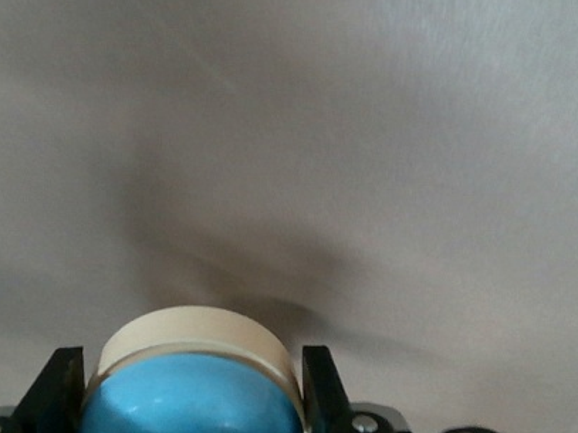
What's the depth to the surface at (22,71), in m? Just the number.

0.141

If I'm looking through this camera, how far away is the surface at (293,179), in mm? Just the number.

155

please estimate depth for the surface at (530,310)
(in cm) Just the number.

17.2

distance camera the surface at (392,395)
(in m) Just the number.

0.185

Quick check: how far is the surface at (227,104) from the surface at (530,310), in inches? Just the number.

4.2

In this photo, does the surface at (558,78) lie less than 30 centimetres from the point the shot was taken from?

yep

